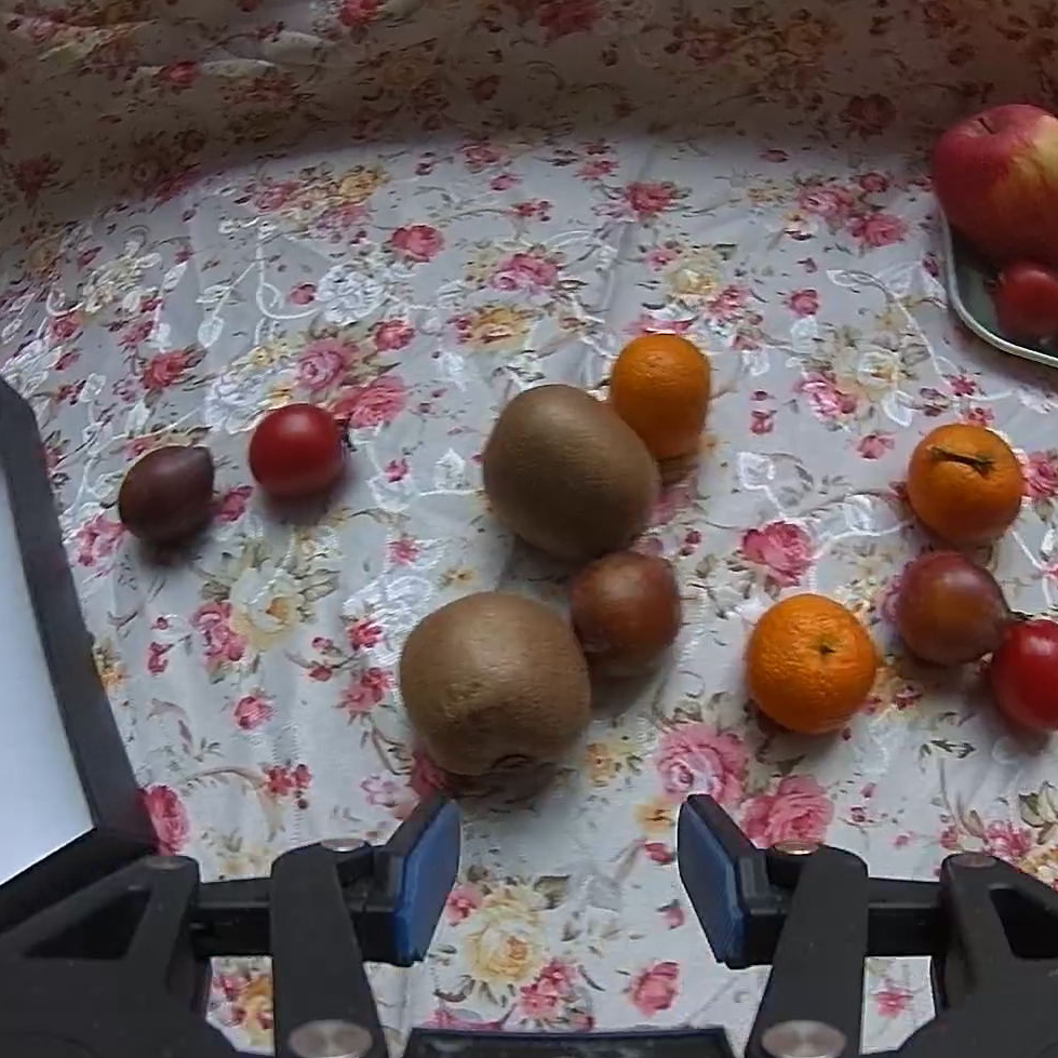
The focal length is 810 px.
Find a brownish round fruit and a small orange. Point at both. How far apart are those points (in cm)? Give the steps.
Brownish round fruit: at (626, 608), depth ≈ 22.9 cm
Small orange: at (660, 391), depth ≈ 25.0 cm
Difference in the image plane ≈ 7.0 cm
Depth difference = 25.0 - 22.9 = 2.1 cm
Straight-line distance = √(difference in the image plane² + depth difference²) = √(7.0² + 2.1²) = 7.3 cm
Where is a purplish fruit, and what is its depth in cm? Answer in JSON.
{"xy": [950, 605], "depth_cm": 22.7}
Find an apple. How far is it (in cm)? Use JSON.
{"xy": [1015, 181], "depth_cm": 25.2}
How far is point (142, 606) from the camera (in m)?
0.270
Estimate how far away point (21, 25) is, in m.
0.261
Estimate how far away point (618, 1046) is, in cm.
5.7
